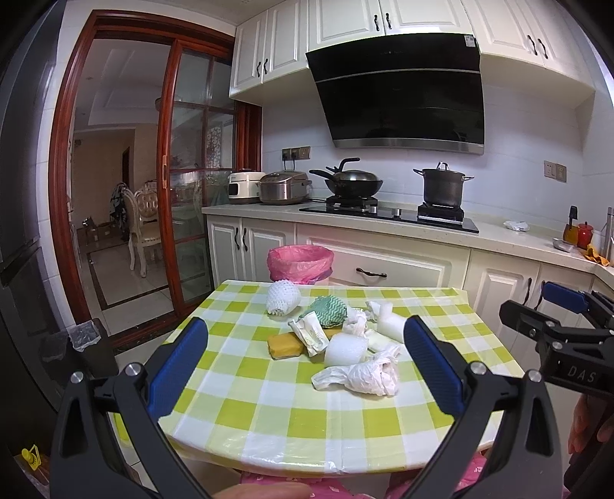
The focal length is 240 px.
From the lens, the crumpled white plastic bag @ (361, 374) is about 0.332 m away.
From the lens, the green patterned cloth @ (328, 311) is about 0.487 m away.
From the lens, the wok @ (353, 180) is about 1.049 m away.
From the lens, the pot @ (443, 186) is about 0.847 m away.
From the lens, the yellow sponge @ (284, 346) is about 0.437 m away.
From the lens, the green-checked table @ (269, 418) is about 0.296 m away.
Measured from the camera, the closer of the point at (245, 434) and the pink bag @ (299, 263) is the point at (245, 434).
